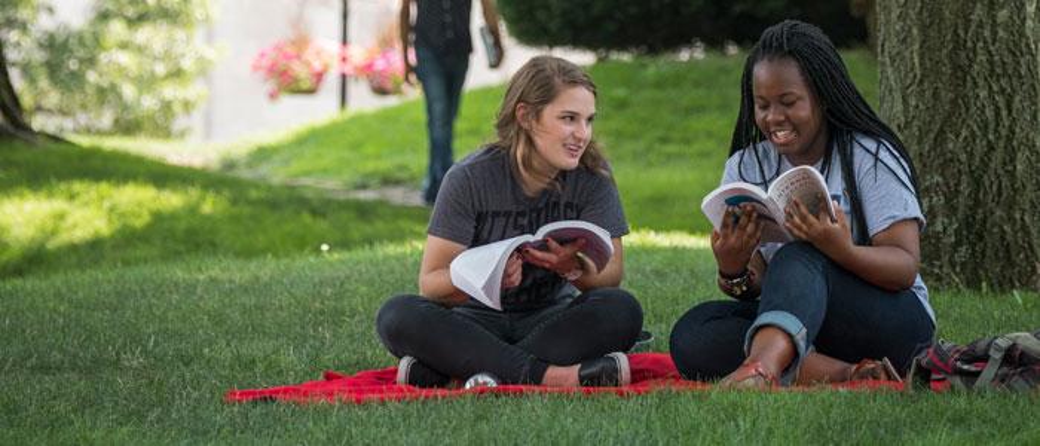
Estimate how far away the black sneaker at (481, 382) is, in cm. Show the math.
Opposite edges: (462, 386), (499, 384)
True span across the line of sight ≈ 9.8 cm
Span in the image = √((499 − 462)² + (386 − 384)²) = 37 px
Focal length ≈ 2920 px
Depth = focal length × true span ÷ span in the image = 2920 × 9.8 ÷ 37 = 773.4 cm
